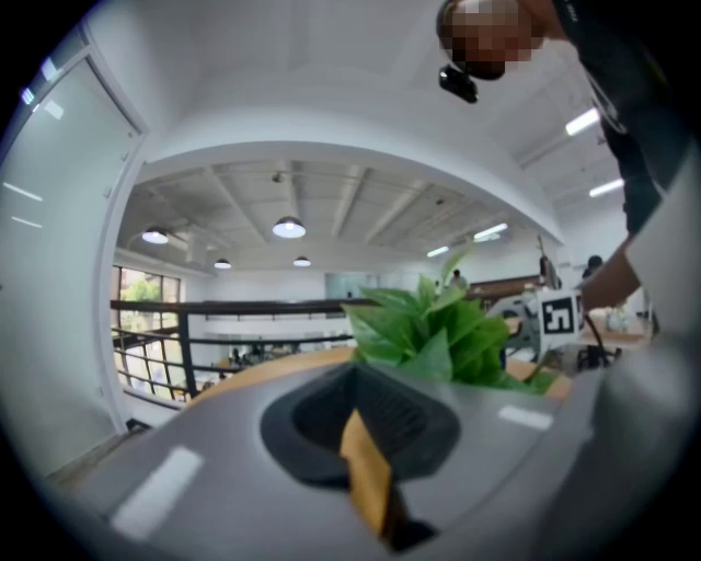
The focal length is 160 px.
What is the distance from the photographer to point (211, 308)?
2.633 feet

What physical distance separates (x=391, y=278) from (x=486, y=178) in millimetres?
5648

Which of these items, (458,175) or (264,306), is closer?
(264,306)

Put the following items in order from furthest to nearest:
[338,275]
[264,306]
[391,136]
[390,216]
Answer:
[338,275]
[390,216]
[391,136]
[264,306]

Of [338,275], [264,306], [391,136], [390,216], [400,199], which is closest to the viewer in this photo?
[264,306]

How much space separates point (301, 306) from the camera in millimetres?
949

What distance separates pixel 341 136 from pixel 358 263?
19.172 ft

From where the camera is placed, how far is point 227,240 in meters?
4.947

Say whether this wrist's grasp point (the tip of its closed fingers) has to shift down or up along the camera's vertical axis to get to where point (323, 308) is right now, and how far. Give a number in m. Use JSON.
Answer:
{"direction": "down", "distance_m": 0.113}

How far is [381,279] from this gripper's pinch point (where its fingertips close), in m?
7.017

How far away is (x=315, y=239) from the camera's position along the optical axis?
6.557 meters

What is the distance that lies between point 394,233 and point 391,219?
127.6 cm

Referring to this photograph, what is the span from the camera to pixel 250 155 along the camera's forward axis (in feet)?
3.360

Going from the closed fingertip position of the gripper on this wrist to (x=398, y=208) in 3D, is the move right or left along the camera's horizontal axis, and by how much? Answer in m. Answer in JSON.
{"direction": "right", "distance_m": 1.273}

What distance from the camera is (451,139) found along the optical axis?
4.759 ft

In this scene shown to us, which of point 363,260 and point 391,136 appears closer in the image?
point 391,136

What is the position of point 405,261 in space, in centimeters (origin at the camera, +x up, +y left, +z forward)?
(87.9, -236.1, 708.1)

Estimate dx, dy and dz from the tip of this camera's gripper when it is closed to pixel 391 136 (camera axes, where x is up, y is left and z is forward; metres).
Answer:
(1.388, -0.350, 1.096)

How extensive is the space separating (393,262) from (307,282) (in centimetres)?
379.6

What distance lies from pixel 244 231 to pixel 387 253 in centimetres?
566.3

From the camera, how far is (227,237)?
16.048 feet

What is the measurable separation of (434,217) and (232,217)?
6.048 meters

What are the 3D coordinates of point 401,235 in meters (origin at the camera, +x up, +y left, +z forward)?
(1.809, -1.911, 6.179)

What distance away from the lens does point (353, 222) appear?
18.405ft

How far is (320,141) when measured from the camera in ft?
3.387

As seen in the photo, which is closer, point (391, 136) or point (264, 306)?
point (264, 306)

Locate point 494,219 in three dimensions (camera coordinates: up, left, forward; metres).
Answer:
(1.984, -4.571, 4.154)
